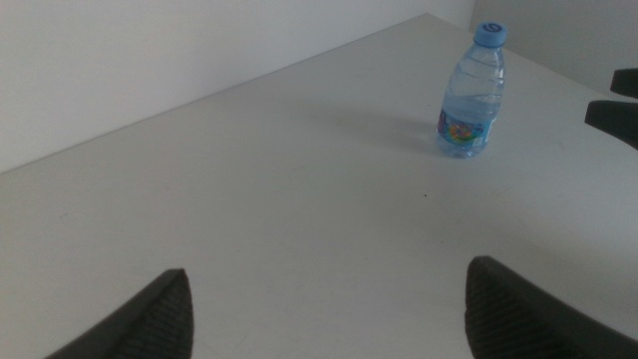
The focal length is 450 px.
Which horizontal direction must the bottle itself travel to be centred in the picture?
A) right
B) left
B
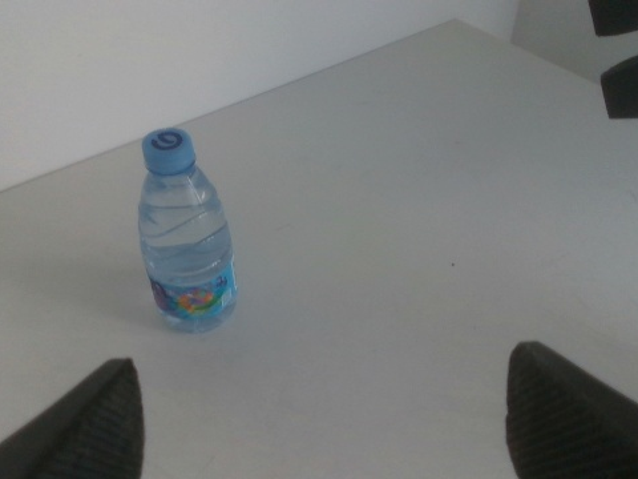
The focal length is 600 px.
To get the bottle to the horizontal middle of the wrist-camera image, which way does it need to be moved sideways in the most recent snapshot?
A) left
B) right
B
